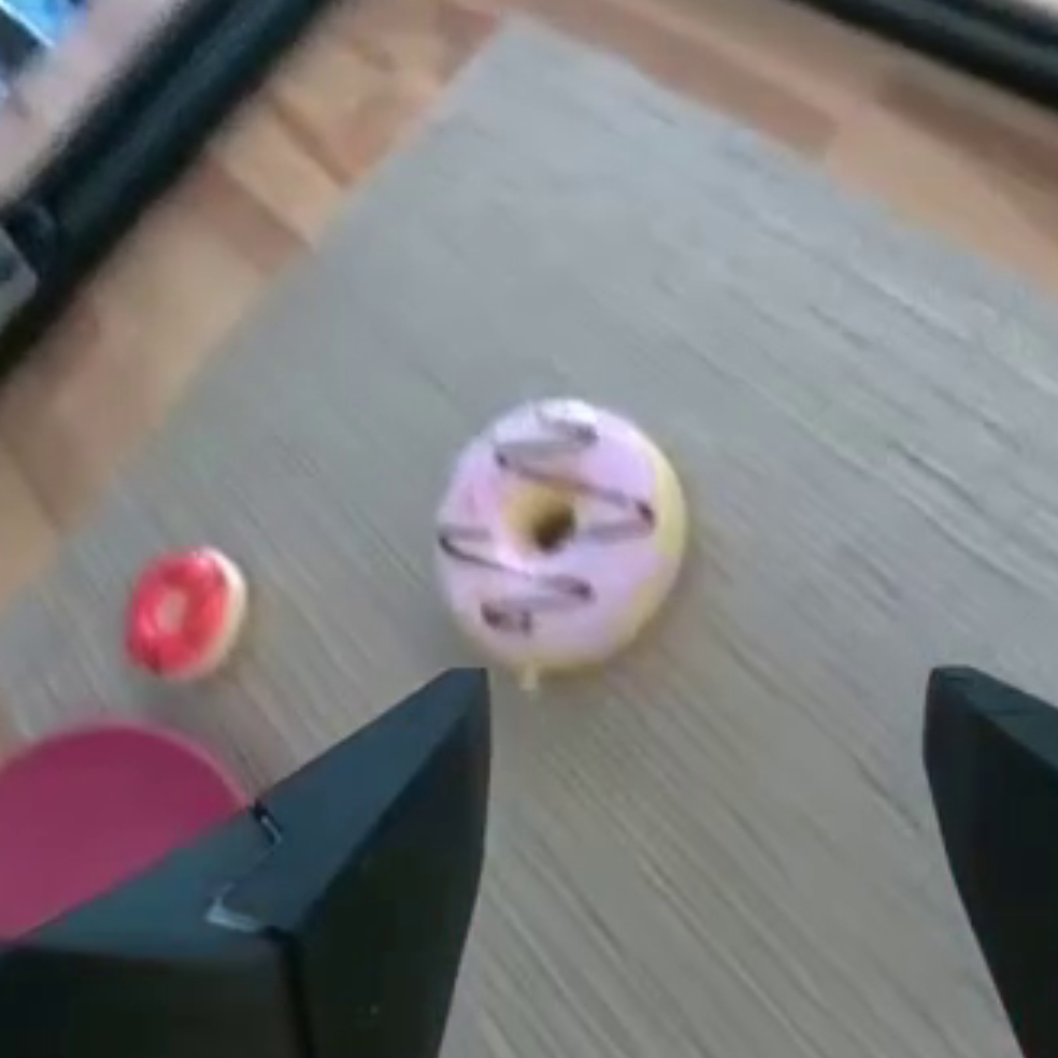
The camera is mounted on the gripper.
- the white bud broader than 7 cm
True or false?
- I don't see any white bud in this image.
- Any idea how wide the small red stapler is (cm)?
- There isn't a small red stapler in this view.
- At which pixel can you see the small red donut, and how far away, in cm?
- (185, 611), 37.8 cm
